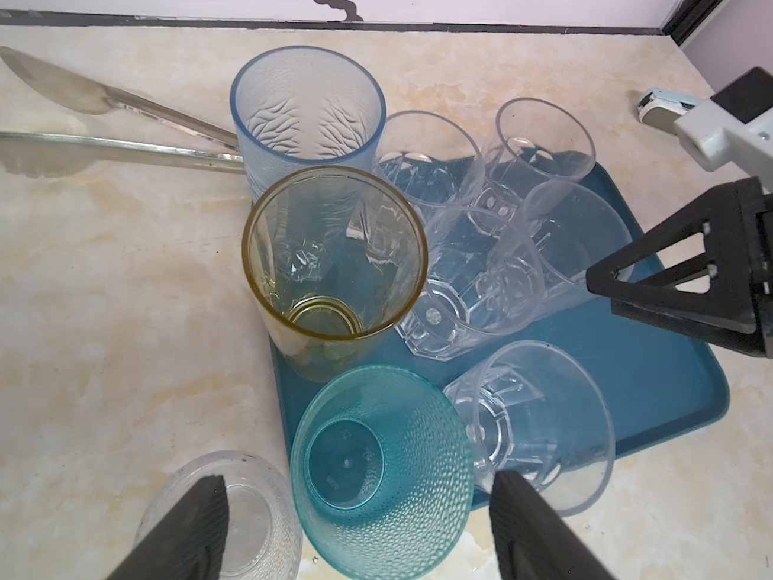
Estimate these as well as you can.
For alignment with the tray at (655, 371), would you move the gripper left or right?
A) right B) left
A
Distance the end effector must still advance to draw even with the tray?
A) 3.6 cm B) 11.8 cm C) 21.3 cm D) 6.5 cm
C
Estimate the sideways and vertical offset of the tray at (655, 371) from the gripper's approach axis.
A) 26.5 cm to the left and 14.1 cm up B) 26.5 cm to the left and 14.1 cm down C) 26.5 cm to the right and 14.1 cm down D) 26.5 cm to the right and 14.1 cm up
C
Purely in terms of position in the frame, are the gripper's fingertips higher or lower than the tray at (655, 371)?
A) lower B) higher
A
